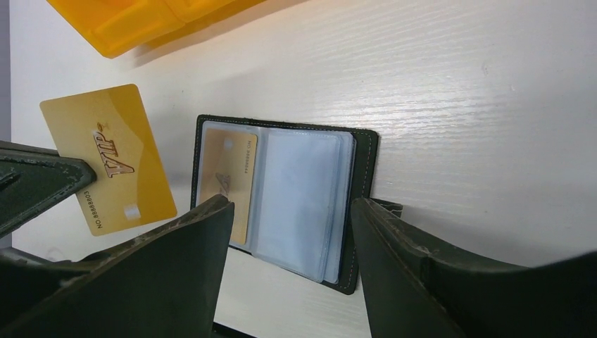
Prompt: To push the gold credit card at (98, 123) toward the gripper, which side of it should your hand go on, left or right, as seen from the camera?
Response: Left.

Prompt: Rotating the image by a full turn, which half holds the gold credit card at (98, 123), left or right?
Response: Left.

